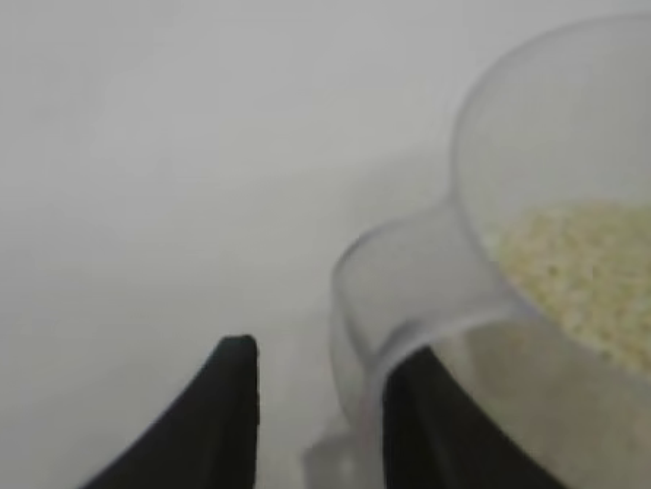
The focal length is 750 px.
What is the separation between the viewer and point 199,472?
8.1 centimetres

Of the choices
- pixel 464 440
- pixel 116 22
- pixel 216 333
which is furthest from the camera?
pixel 116 22

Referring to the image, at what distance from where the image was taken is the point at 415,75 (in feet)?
0.858

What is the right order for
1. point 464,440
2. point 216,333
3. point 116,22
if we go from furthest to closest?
point 116,22, point 216,333, point 464,440

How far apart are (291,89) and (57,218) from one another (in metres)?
0.089

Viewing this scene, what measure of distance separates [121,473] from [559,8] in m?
0.254

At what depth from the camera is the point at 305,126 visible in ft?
0.811

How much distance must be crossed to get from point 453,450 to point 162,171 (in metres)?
0.169

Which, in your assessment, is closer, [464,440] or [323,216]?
[464,440]

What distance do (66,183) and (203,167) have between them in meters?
0.042

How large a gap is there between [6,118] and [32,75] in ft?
0.075

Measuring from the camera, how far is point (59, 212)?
0.740 feet

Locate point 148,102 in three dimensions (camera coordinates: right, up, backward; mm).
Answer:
(-61, 48, -256)

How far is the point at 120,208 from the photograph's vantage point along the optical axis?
0.226 m

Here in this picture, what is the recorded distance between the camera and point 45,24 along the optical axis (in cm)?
28.5

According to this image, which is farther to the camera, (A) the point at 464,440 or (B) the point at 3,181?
(B) the point at 3,181

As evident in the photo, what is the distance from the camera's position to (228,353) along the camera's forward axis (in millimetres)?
111

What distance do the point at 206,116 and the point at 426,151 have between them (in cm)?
7.4

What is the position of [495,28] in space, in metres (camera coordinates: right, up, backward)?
(0.062, 0.079, -0.274)

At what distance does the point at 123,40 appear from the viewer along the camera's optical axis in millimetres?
277

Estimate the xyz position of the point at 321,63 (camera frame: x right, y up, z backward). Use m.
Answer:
(-0.001, 0.065, -0.267)

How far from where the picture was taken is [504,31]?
0.273 m
